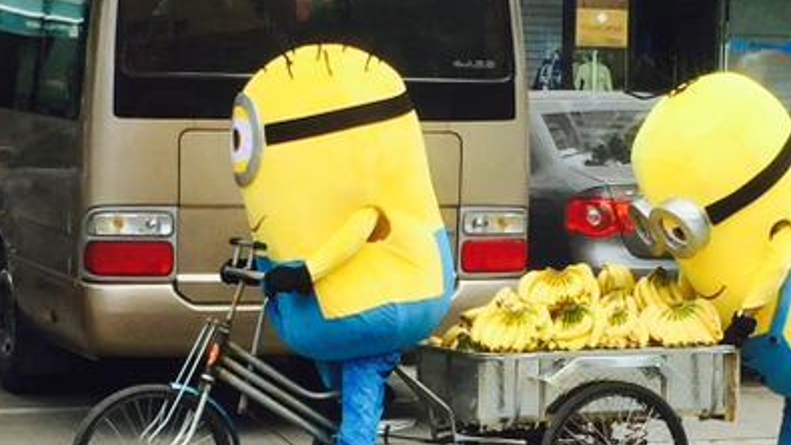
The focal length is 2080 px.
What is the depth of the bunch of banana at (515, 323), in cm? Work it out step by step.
Edges: (471, 319), (551, 323)
Real span ≈ 30.4 cm
Apparent span = √((551 - 471)² + (323 - 319)²) = 80 px
Depth = focal length × real span / apparent span = 2080 × 30.4 / 80 = 790.4 cm
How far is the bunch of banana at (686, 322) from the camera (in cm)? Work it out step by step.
Edges: (646, 329), (720, 319)
Real span ≈ 29.0 cm
Apparent span = √((720 - 646)² + (329 - 319)²) = 75 px
Depth = focal length × real span / apparent span = 2080 × 29.0 / 75 = 804.3 cm
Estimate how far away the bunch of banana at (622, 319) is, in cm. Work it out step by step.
Edges: (620, 296), (620, 349)
Real span ≈ 20.4 cm
Apparent span = 349 - 296 = 53 px
Depth = focal length × real span / apparent span = 2080 × 20.4 / 53 = 800.6 cm
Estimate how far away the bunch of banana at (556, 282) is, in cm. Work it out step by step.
Edges: (516, 292), (597, 278)
Real span ≈ 32.5 cm
Apparent span = √((597 - 516)² + (292 - 278)²) = 82 px
Depth = focal length × real span / apparent span = 2080 × 32.5 / 82 = 824.4 cm
